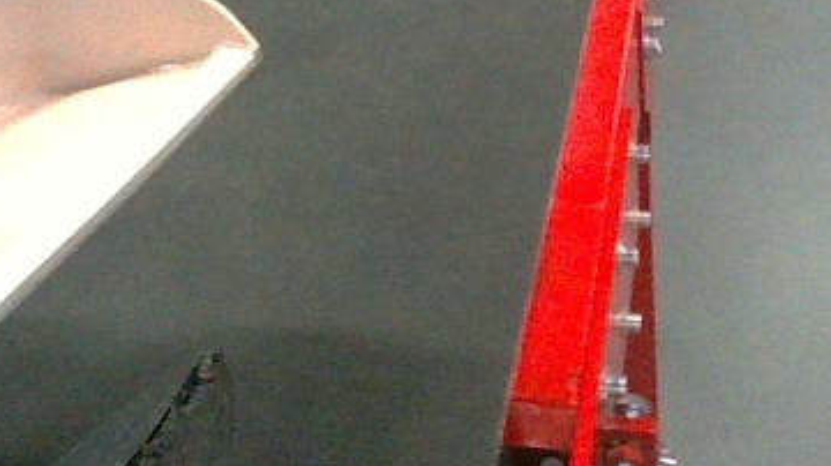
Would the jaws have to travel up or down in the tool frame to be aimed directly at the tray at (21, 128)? In the end effector's frame, the vertical direction toward the tray at (21, 128) is down.
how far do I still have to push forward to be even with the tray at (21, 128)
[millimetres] The approach depth from the fingertips to the tray at (21, 128) is about 258 millimetres.
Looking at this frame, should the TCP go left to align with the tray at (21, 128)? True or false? true
